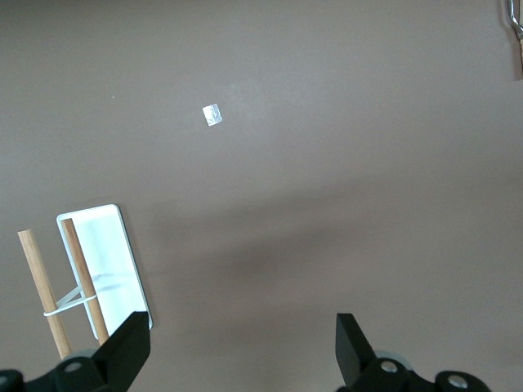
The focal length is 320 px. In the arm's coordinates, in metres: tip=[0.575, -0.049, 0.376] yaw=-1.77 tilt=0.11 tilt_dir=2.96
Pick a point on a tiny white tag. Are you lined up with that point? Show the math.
Tiny white tag: at (211, 110)
Spot straight below the gripper: (257, 192)
Gap right in the image ≈ -0.071 m
Gap up in the image ≈ 0.135 m
Image right, in the arm's axes = (cos(yaw), sin(yaw)) = (cos(-1.77), sin(-1.77)) = (-0.198, -0.980)
Image up, in the arm's axes = (-sin(yaw), cos(yaw)) = (0.980, -0.198)
Move = gap right * image right + gap up * image up = -0.071 * (-0.198, -0.980) + 0.135 * (0.980, -0.198) = (0.146, 0.043) m
Target = tip + move = (0.575, -0.049) + (0.146, 0.043) = (0.721, -0.006) m
Distance to move = sqrt(0.146^2 + 0.043^2) = 0.152 m
Lined up (within 0.02 m)? 0.152 >= 0.02, so no
